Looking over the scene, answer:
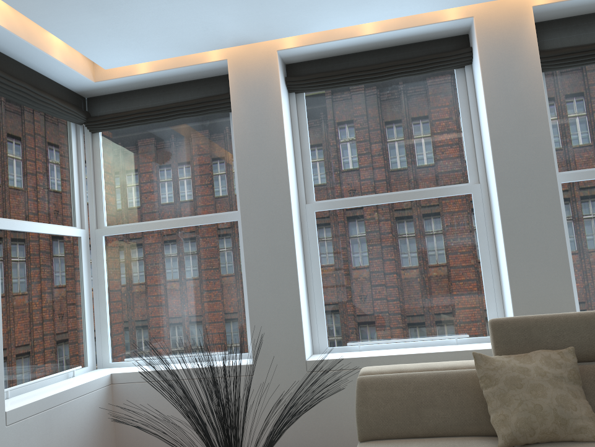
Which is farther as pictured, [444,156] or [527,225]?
[444,156]

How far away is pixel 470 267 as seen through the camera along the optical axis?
4114mm

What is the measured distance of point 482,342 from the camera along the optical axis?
4.05 metres

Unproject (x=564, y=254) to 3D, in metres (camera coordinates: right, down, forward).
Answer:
(1.79, 0.21, 3.69)

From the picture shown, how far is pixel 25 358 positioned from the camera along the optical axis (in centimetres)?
378

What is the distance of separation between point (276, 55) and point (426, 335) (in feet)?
7.88

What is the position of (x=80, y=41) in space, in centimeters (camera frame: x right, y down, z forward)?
(-148, -124, 371)

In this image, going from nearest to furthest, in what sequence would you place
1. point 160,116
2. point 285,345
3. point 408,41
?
point 285,345 → point 408,41 → point 160,116

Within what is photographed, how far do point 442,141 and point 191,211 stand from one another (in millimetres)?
2114

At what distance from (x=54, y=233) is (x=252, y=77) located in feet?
6.39

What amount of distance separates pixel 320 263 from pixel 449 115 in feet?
5.00

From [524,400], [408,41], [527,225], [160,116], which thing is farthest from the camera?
[160,116]

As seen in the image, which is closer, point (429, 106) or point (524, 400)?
point (524, 400)

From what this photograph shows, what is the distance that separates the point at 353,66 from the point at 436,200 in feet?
4.09

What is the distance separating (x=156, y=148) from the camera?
4.71 meters

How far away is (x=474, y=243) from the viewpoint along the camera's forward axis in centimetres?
412

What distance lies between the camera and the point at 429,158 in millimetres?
4272

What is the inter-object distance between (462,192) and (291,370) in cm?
184

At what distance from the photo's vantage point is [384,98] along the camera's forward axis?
14.4ft

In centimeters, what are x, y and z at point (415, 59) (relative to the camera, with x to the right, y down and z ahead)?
(90, -125, 418)

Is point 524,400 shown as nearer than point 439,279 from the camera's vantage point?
Yes

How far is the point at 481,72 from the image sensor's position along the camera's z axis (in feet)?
12.7

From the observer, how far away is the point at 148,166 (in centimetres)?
471
